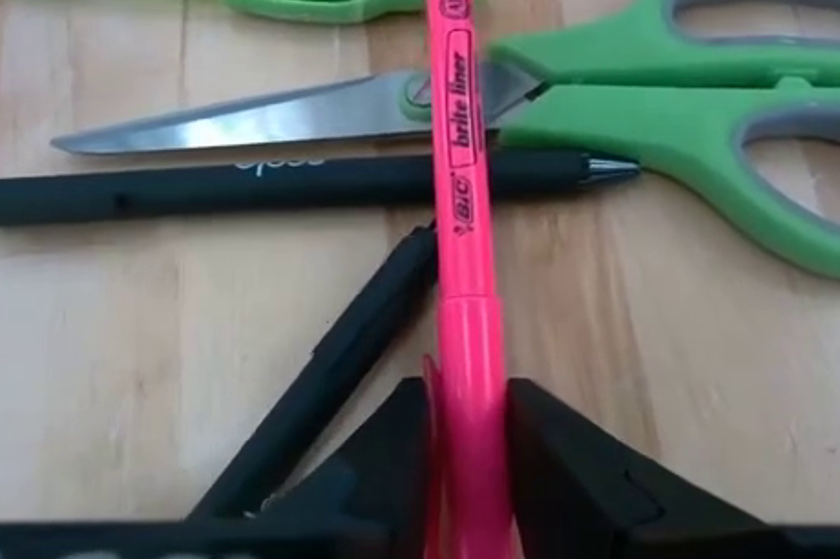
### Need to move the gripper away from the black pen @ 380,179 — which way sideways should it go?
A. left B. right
B

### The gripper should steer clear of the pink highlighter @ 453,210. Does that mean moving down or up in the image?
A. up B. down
B

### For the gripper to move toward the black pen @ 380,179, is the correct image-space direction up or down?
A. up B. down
A

